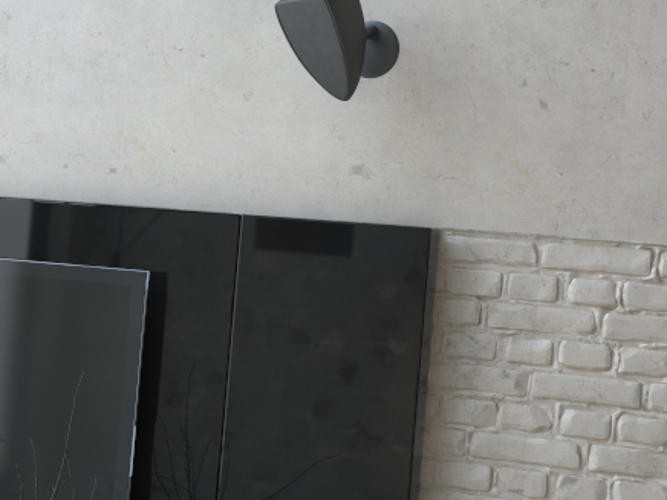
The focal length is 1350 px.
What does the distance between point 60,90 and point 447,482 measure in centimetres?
144

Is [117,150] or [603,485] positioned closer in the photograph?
[603,485]

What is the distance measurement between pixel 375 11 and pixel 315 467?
112 centimetres

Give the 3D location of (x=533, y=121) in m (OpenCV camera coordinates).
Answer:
(0.48, -0.31, 3.22)

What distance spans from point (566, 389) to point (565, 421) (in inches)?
3.0

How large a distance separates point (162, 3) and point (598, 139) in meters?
1.19

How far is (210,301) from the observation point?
3.35 meters

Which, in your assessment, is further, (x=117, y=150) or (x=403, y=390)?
(x=117, y=150)

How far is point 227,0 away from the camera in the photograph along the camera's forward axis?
3.47 m

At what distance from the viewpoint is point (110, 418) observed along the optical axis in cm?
335

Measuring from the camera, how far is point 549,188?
10.5 ft

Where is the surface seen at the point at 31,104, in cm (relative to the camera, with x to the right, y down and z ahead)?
(-80, -39, 362)

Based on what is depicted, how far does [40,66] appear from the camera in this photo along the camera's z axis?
362 cm

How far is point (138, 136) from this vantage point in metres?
3.53

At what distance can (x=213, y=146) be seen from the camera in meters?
3.46

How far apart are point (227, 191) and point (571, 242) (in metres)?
0.88

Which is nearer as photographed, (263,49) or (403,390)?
(403,390)

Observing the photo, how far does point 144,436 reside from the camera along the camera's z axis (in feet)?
11.1

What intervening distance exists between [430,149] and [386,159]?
114mm

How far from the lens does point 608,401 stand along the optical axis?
3.15 m

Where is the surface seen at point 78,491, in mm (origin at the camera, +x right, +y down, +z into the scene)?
(-626, 594, 3370)
